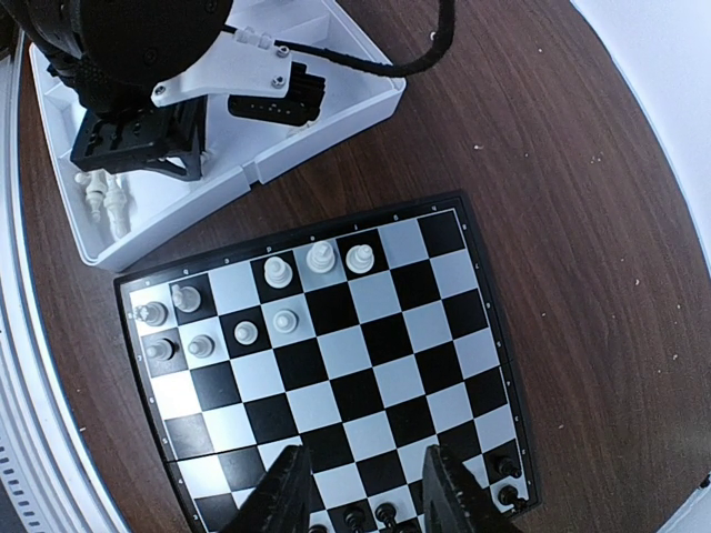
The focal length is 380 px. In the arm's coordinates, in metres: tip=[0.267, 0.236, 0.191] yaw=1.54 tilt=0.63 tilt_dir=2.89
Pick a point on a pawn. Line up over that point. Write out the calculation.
Pawn: at (359, 258)
Where the gripper would land: (330, 388)
Error right in the picture ~ 0.019 m
Error up in the picture ~ 0.090 m
Picture right, in the arm's axes = (cos(yaw), sin(yaw)) = (cos(1.54), sin(1.54)) = (0.031, 1.000)
Picture up, in the arm's axes = (-sin(yaw), cos(yaw)) = (-1.000, 0.031)
Move = error right * picture right + error up * picture up = 0.019 * (0.031, 1.000) + 0.090 * (-1.000, 0.031) = (-0.089, 0.022) m
Target = tip + move = (0.267, 0.236) + (-0.089, 0.022) = (0.178, 0.258) m
Length of the move = sqrt((-0.089)**2 + 0.022**2) = 0.092 m
Lined up to begin with (within 0.02 m)? 0.092 >= 0.02, so no
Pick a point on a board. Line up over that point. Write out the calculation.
Board: at (396, 365)
Where the gripper would land: (330, 388)
Error right in the picture ~ 0.047 m
Error up in the picture ~ 0.015 m
Picture right, in the arm's axes = (cos(yaw), sin(yaw)) = (cos(1.54), sin(1.54)) = (0.031, 1.000)
Picture up, in the arm's axes = (-sin(yaw), cos(yaw)) = (-1.000, 0.031)
Move = error right * picture right + error up * picture up = 0.047 * (0.031, 1.000) + 0.015 * (-1.000, 0.031) = (-0.014, 0.047) m
Target = tip + move = (0.267, 0.236) + (-0.014, 0.047) = (0.253, 0.283) m
Length of the move = sqrt((-0.014)**2 + 0.047**2) = 0.049 m
Lined up to begin with (within 0.02 m)? 0.049 >= 0.02, so no
